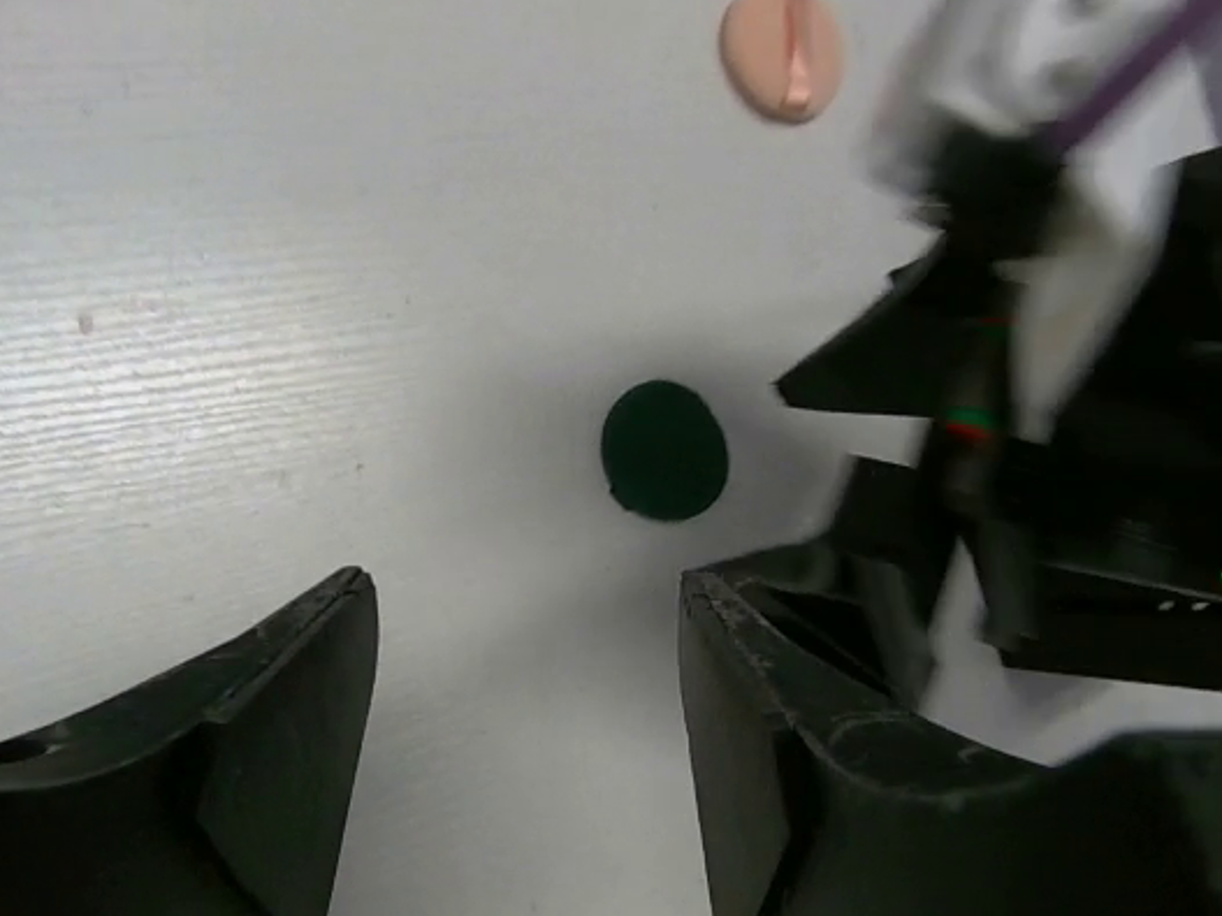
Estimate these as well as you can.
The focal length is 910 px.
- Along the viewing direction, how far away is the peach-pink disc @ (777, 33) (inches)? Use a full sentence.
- The peach-pink disc @ (777, 33) is at a depth of 14.6 inches.
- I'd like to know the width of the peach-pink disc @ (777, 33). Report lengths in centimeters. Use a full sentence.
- Measured across, the peach-pink disc @ (777, 33) comes to 5.8 centimeters.
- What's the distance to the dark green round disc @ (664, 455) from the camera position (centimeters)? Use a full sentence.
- The camera is separated from the dark green round disc @ (664, 455) by 34.1 centimeters.
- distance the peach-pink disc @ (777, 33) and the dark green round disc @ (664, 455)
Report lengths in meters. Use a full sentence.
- The distance separating the peach-pink disc @ (777, 33) and the dark green round disc @ (664, 455) is roughly 0.184 meters.
